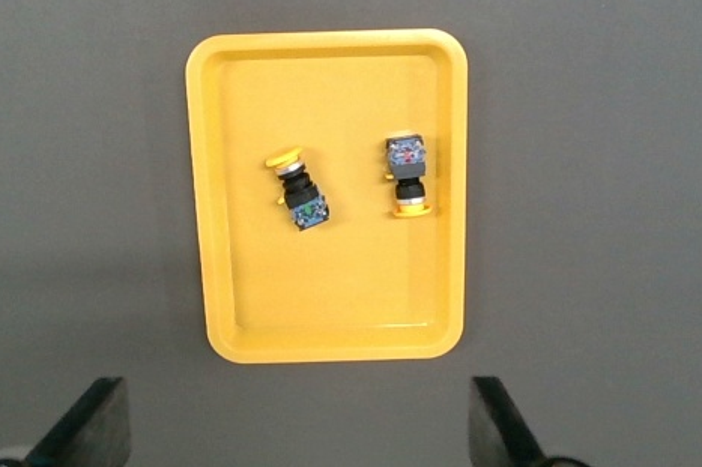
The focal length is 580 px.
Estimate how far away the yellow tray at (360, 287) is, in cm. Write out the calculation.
Real size ≈ 33.3 cm
Opposite edges: (325, 32), (334, 359)
Size in the image = sqrt((334 - 325)^2 + (359 - 32)^2) = 327 px
Distance = focal length * real size / size in the image = 580 * 33.3 / 327 = 59.1 cm
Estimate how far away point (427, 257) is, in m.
0.612
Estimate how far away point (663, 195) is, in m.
0.598
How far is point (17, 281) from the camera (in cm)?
62.4
